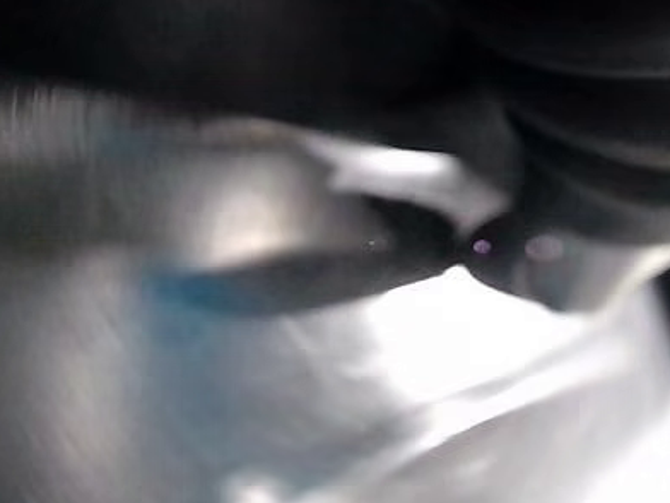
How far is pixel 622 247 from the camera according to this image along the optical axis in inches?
4.57

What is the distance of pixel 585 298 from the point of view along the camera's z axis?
136 mm

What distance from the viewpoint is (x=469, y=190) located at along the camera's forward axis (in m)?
0.12

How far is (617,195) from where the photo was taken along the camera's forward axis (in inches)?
4.18

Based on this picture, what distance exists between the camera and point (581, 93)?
3.70 inches

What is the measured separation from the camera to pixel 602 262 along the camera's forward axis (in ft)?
0.40
